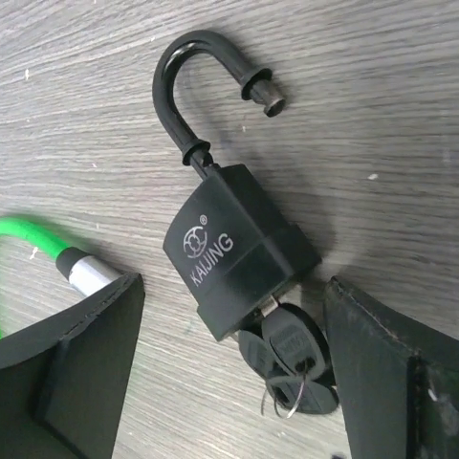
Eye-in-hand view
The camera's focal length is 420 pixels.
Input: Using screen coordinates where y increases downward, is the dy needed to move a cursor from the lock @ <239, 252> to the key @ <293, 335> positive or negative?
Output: positive
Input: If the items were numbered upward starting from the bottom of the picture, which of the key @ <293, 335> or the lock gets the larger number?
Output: the lock
